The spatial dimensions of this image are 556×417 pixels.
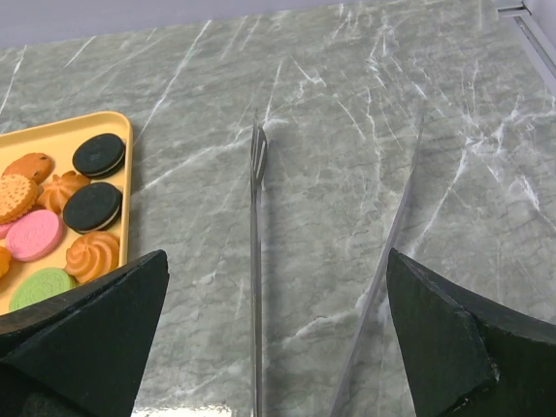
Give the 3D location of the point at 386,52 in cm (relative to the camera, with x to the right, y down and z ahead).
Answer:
(11.3, -16.1, 39.3)

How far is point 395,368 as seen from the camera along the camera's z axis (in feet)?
0.722

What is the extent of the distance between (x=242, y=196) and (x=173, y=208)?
57 mm

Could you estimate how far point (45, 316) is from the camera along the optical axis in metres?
0.086

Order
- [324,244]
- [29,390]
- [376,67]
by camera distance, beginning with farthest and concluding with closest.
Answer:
[376,67]
[324,244]
[29,390]

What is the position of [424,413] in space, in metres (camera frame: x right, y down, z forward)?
(0.042, 0.058, 0.105)

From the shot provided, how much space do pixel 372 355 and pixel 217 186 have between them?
17.6cm

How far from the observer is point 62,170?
0.350m

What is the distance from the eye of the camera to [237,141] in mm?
346

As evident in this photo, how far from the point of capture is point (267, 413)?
0.708 ft

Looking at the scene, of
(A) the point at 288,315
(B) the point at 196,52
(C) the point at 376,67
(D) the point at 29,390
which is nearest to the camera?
(D) the point at 29,390

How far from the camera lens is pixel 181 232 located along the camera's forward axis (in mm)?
297

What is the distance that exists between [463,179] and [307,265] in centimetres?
13.9

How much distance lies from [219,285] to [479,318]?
0.672 ft

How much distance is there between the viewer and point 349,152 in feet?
1.053

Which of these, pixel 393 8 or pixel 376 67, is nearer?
pixel 376 67

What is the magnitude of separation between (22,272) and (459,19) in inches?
18.98

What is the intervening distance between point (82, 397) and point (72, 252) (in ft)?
0.707

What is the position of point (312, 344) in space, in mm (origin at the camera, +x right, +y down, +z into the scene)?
(22, 85, 235)

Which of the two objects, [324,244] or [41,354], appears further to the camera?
[324,244]

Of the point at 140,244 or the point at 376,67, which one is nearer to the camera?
the point at 140,244

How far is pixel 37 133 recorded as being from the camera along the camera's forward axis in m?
0.375

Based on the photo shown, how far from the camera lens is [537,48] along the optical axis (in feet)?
1.256
